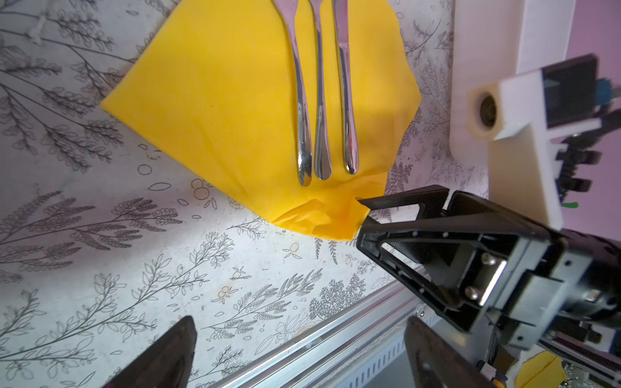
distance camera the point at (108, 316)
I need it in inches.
about 5.0 in
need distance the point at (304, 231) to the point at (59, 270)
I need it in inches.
about 5.8 in
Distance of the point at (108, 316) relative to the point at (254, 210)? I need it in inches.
about 4.0 in
